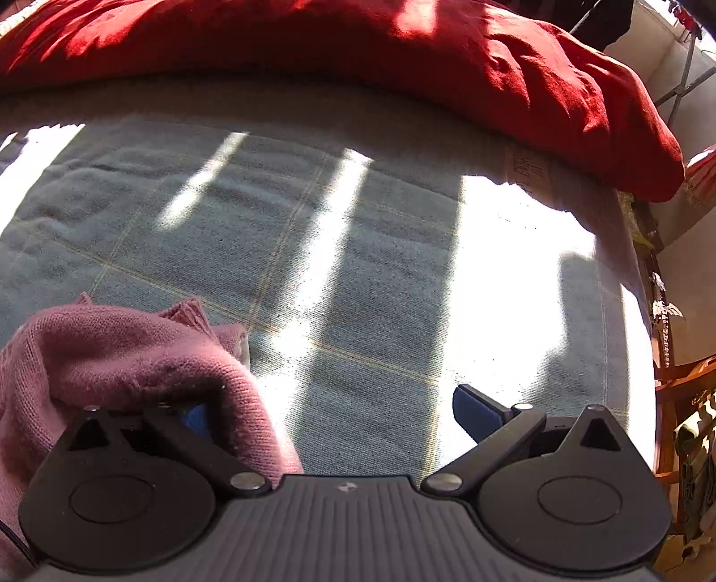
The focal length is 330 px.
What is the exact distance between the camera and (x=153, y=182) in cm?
28.9

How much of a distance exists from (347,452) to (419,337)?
4.14 inches

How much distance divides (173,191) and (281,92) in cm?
20.5

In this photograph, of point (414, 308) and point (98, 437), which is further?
point (414, 308)

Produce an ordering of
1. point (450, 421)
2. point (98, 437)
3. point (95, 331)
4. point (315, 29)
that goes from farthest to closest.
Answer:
point (315, 29) > point (450, 421) > point (95, 331) > point (98, 437)

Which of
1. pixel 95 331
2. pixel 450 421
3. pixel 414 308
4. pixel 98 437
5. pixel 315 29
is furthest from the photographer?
pixel 315 29

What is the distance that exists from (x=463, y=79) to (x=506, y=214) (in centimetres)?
18.7

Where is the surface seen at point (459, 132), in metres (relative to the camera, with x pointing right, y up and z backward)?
(0.147, 0.230, -0.377)

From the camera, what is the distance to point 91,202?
0.273m

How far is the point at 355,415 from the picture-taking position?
22.8 cm

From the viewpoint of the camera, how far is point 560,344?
0.273 meters

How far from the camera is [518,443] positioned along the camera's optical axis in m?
0.069

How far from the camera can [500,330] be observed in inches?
10.64

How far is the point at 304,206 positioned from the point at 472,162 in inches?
8.60

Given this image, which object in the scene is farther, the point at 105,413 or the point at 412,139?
the point at 412,139

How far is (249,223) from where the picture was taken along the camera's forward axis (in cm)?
27.7

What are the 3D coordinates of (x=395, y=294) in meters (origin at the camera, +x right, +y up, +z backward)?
(0.039, 0.011, -0.270)

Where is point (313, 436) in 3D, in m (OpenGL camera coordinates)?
(-0.024, -0.089, -0.218)

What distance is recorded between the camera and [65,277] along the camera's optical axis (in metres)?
0.235

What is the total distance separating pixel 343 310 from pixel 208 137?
0.855ft

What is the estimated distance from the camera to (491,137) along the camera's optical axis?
1.268 feet

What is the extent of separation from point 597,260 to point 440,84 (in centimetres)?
29.9

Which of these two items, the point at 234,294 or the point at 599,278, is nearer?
the point at 234,294
